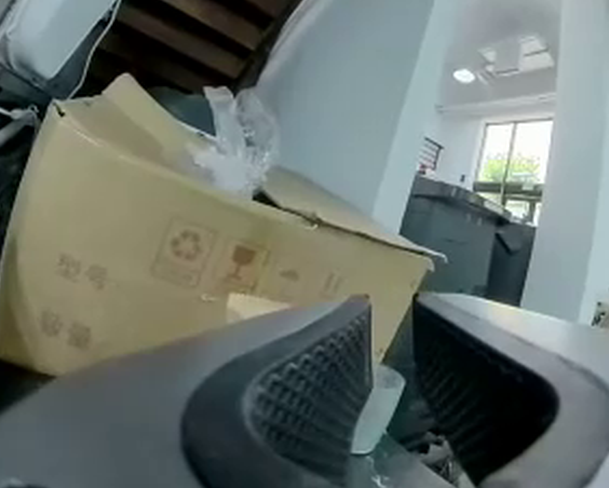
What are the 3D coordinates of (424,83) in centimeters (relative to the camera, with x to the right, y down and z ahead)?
(30.0, -40.6, 72.2)

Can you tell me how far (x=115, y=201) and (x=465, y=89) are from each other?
13.364ft

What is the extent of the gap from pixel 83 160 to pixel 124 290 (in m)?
0.137

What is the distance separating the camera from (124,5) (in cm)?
153.5

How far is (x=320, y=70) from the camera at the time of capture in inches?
47.97

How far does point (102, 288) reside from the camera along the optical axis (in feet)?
1.138

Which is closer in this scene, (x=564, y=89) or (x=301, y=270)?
(x=301, y=270)

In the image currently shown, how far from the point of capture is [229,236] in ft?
1.199

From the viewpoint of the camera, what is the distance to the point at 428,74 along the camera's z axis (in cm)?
72.2

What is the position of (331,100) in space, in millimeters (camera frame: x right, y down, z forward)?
(80, -489, 1049)

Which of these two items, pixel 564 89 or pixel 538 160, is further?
pixel 538 160

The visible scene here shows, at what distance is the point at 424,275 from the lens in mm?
500

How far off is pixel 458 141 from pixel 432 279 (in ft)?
10.848

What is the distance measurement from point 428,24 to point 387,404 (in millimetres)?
856

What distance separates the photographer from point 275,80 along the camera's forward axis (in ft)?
5.733

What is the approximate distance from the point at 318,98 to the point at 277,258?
0.945 m

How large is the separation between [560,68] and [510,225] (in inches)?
31.80

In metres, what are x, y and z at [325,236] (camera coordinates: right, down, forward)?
(0.024, -0.009, 0.402)

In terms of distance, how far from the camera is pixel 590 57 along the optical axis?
0.910 meters

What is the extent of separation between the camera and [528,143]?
3.087 meters

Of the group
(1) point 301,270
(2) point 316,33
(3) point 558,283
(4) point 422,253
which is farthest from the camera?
(2) point 316,33

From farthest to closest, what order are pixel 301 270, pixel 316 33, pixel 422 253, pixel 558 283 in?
1. pixel 316 33
2. pixel 558 283
3. pixel 422 253
4. pixel 301 270

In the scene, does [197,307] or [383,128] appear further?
[383,128]
